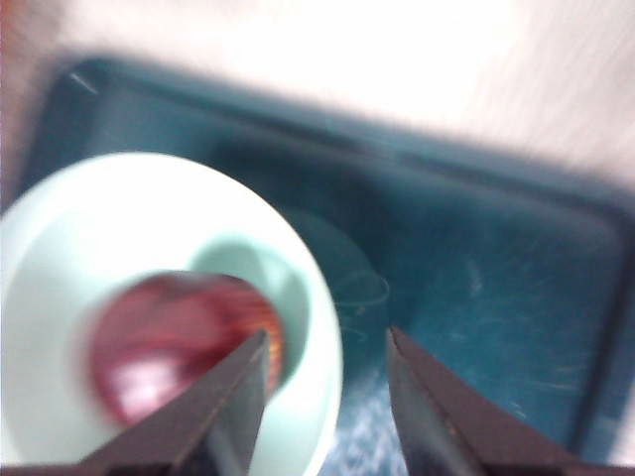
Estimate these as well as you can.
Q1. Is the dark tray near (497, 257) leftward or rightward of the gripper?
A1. Right.

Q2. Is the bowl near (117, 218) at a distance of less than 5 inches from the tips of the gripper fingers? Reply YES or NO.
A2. YES.

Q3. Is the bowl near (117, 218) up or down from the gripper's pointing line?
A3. Up.

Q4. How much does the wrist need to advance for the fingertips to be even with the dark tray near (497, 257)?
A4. 4.6 centimetres.

